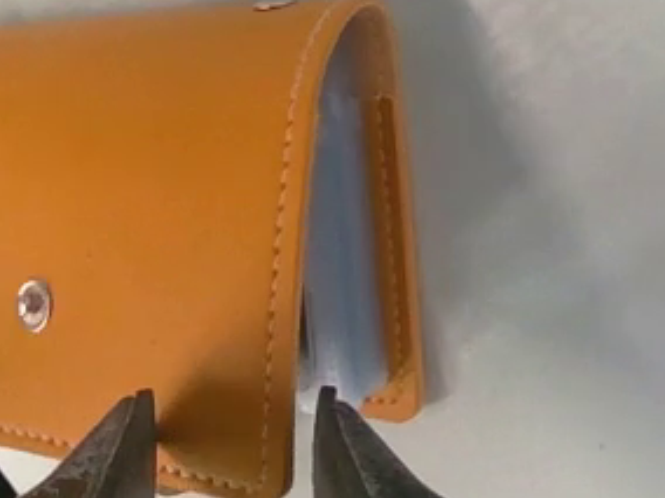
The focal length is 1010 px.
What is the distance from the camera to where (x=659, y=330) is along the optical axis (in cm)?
15.9

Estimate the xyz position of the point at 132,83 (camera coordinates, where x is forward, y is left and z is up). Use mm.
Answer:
(158, 32, 26)

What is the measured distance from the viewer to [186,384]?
150mm

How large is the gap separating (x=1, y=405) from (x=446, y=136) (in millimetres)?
88

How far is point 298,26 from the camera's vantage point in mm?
148

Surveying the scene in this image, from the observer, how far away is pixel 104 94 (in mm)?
160

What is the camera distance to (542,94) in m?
0.155

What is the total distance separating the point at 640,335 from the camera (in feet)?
0.526

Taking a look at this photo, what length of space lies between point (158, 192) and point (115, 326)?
23 millimetres

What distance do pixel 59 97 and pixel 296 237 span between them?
52 millimetres

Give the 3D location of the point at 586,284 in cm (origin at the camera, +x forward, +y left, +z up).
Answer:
(16.1, -3.9, -0.6)

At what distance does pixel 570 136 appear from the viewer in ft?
0.508

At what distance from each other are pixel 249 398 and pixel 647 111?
0.070 meters

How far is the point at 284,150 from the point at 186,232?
21 millimetres

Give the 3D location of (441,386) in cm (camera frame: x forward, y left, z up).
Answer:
(18.1, -1.9, -2.5)

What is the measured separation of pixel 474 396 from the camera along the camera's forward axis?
17.9 centimetres

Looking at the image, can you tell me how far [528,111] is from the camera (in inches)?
6.16

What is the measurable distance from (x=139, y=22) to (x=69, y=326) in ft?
0.169
